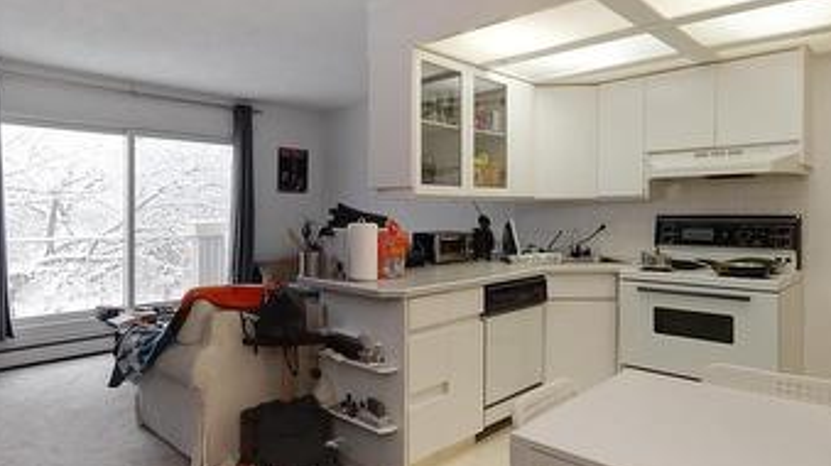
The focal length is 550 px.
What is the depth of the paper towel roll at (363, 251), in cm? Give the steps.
Endpoints: (361, 222), (361, 281)
Real size ≈ 28.7 cm
Apparent size = 281 - 222 = 59 px
Depth = focal length * real size / apparent size = 550 * 28.7 / 59 = 267.5 cm
